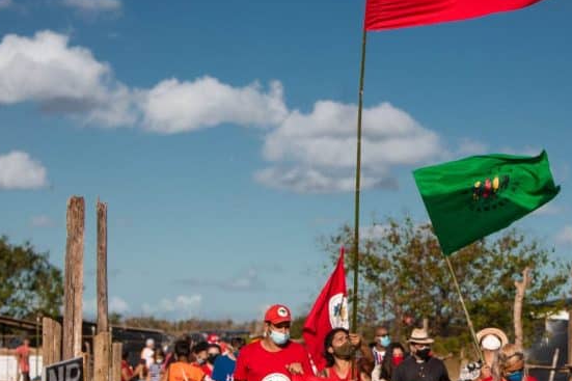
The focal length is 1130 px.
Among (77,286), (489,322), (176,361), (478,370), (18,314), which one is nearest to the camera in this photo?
(77,286)

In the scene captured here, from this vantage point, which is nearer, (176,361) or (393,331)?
(176,361)

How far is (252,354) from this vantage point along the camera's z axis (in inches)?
388

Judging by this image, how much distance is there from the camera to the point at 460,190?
40.7 feet

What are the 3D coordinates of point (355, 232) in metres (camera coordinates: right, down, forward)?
(0.66, 0.39, 10.75)

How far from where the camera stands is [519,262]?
1208 inches

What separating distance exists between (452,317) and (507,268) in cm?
200

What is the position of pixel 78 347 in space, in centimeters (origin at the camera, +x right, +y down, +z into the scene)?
(-153, 116, 850)

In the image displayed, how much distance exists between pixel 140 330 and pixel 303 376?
119ft

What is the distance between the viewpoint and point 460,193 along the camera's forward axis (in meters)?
12.4

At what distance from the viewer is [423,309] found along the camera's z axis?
1177 inches

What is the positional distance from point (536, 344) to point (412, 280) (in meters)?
7.63

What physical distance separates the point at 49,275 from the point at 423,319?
35650mm

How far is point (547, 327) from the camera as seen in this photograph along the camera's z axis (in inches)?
1388

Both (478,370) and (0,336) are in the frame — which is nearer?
(478,370)

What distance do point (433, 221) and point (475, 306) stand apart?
1825cm

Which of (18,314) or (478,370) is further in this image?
(18,314)

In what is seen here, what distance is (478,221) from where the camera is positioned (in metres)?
12.5

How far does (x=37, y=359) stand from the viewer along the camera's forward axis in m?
34.7

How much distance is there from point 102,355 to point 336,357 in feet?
7.07

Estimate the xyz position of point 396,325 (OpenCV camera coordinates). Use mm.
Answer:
(2973, 3653, 30501)

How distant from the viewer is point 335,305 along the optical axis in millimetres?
12691

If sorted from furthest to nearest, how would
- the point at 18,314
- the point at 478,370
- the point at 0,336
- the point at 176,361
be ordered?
1. the point at 18,314
2. the point at 0,336
3. the point at 176,361
4. the point at 478,370
